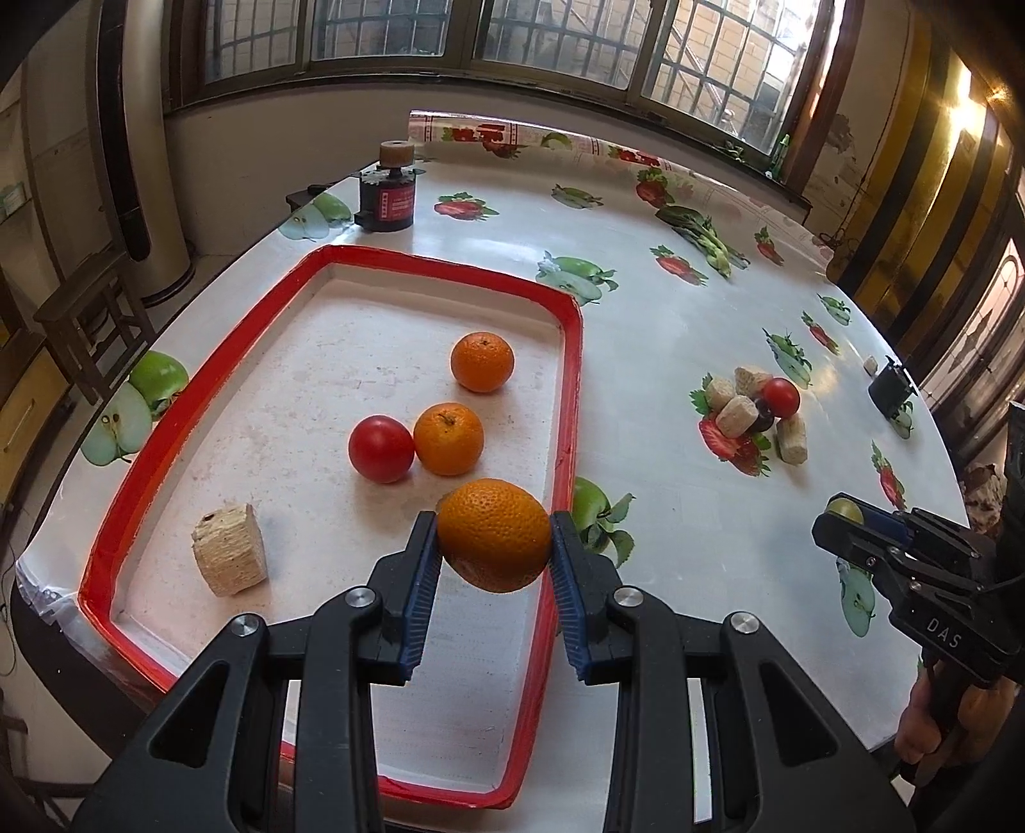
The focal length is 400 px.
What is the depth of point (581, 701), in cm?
14.0
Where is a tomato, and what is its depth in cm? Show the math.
Pixel: (378, 443)
Opposite edges: (352, 431), (410, 466)
Apparent span = √((410 - 352)² + (466 - 431)²) = 68 px
Actual span ≈ 3.1 cm
Depth = focal length · actual span / apparent span = 400 · 3.1 / 68 = 18.2 cm
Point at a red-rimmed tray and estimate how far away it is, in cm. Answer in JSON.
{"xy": [403, 276], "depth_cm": 28.4}
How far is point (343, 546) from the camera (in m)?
0.165
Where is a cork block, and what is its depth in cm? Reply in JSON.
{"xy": [225, 539], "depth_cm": 12.4}
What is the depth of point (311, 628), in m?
0.063
